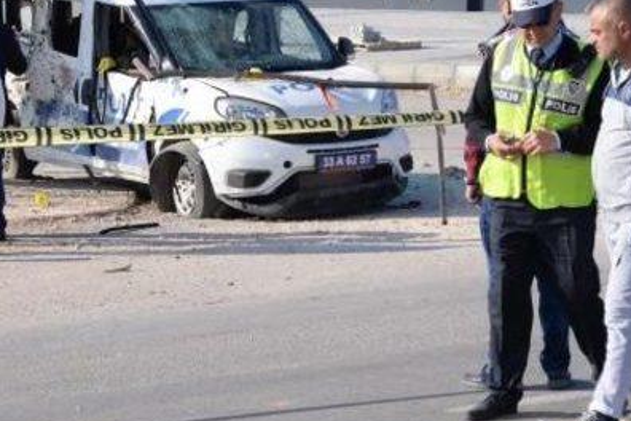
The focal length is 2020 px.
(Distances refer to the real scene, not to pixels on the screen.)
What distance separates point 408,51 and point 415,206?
12923 millimetres

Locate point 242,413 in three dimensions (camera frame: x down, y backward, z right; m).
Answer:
(0.88, -8.75, -0.31)

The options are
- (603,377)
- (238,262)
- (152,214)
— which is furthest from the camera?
(152,214)

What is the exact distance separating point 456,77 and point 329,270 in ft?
42.3

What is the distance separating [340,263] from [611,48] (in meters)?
4.96

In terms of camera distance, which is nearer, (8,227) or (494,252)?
(494,252)

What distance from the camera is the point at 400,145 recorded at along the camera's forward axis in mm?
14755

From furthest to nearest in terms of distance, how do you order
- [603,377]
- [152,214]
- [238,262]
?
[152,214]
[238,262]
[603,377]

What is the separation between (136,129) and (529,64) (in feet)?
19.2

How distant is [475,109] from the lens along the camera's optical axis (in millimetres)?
8715

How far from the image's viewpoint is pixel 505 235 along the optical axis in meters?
8.47

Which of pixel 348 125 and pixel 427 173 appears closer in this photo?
pixel 348 125

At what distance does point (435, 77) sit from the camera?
25.2 metres

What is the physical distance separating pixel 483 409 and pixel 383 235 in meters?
5.32

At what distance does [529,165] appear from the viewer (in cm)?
838

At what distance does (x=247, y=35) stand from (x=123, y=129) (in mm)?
2063

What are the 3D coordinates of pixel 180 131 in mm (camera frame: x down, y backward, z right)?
(-534, -13691, -912)

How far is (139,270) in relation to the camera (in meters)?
12.5

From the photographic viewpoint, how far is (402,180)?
1482 cm

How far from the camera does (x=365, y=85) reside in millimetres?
14636

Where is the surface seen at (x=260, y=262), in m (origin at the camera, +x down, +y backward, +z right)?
(0.32, -12.70, -0.34)

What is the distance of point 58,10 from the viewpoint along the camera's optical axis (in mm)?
16025

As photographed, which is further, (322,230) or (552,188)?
(322,230)
